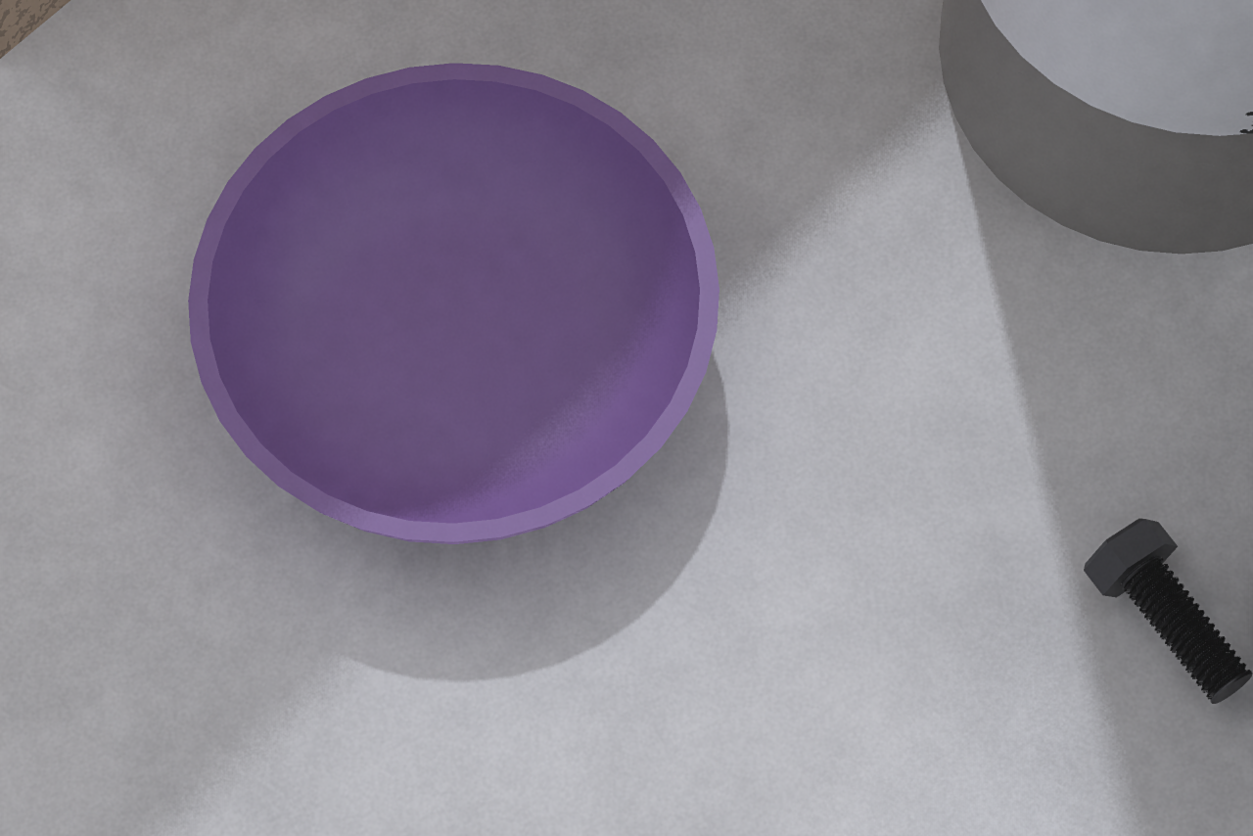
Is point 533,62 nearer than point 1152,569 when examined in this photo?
No

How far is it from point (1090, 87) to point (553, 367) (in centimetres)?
9.5

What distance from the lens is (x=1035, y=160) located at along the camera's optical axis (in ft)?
1.74

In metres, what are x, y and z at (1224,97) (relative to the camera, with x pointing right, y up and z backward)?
(0.088, 0.047, -0.492)

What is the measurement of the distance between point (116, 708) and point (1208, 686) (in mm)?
166

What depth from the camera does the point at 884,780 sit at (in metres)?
0.50

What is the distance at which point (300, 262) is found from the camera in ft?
1.75

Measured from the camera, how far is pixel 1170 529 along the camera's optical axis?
52.0 cm

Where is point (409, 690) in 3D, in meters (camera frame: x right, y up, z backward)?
(-0.033, -0.042, -0.510)

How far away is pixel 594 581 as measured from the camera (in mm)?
517

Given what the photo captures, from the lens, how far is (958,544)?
519mm

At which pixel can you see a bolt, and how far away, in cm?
(1166, 605), 50.4 cm

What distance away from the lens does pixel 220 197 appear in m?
0.52

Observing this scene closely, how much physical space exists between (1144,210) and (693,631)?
0.10 m

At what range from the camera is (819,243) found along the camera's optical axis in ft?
1.77

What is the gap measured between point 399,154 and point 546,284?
0.03 meters

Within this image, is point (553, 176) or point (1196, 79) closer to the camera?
point (1196, 79)
